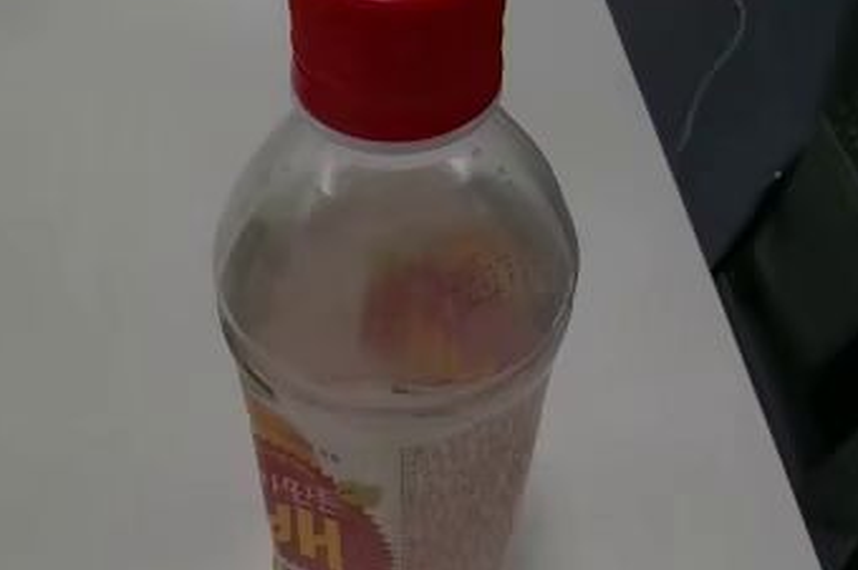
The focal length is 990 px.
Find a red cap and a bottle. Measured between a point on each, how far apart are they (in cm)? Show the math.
Red cap: pixel (387, 13), depth ≈ 12.8 cm
Bottle: pixel (397, 298), depth ≈ 16.1 cm
Offset in the image plane ≈ 3.3 cm
Depth offset = 16.1 − 12.8 = 3.3 cm
Total distance = √(offset in the image plane² + depth offset²) = √(3.3² + 3.3²) = 4.7 cm
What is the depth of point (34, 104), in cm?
44.9
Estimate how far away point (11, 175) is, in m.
0.425
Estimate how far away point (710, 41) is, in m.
1.729
